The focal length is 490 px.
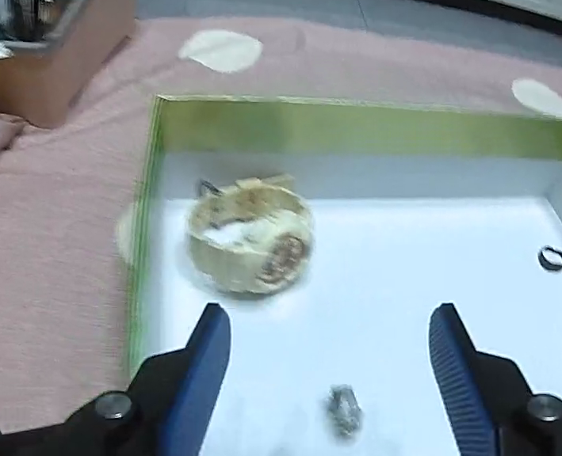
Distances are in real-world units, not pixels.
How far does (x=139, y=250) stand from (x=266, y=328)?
89 millimetres

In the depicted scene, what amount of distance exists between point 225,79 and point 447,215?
201 mm

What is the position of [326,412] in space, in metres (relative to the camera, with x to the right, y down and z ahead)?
(0.019, 0.084, 0.208)

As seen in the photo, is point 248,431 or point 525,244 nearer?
point 248,431

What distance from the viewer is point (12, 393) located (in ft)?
0.629

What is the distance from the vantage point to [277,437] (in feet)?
0.649

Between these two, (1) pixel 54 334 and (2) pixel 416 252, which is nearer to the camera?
(1) pixel 54 334

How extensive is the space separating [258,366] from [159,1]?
1500 mm

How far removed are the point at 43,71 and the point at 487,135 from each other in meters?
0.285

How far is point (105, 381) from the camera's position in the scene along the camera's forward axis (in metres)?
0.206

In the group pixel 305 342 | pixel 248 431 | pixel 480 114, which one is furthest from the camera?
pixel 480 114

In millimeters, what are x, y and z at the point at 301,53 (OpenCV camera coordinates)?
(17, -155, 413)

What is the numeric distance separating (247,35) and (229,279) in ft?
0.891

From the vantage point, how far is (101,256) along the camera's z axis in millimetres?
250

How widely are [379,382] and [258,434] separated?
63 millimetres

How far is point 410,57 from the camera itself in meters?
0.429

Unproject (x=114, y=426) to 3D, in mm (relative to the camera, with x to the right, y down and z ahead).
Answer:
(-28, 34, 74)

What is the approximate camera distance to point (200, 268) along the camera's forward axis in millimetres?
241

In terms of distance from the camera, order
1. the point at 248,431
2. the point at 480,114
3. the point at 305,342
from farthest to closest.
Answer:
the point at 480,114 → the point at 305,342 → the point at 248,431

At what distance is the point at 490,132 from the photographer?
270 millimetres

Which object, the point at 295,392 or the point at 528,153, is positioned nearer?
the point at 295,392

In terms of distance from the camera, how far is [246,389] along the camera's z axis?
21.2 centimetres

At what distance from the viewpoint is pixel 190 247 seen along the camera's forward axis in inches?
9.31
